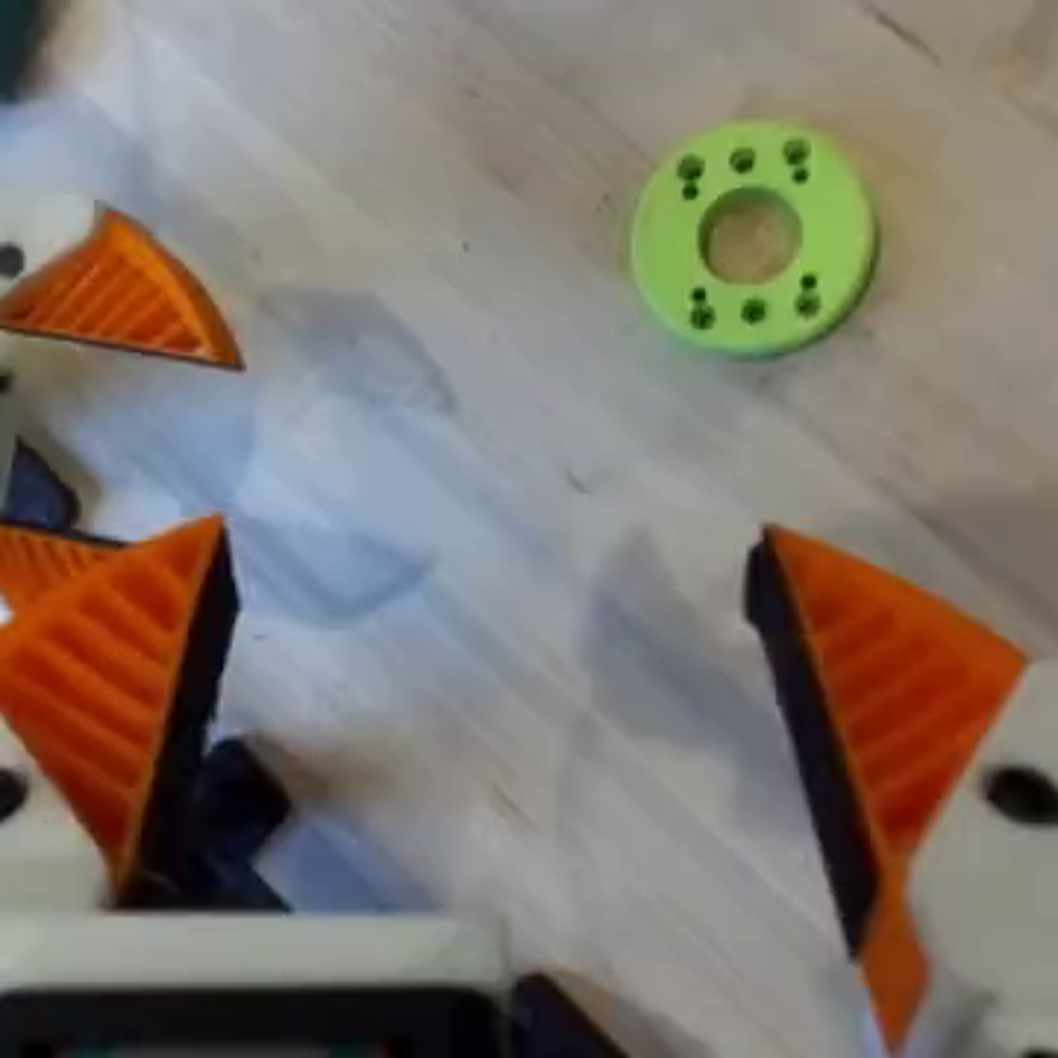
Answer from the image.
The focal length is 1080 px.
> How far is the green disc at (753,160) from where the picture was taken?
40.8 centimeters.
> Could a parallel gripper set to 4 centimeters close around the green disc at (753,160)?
No.
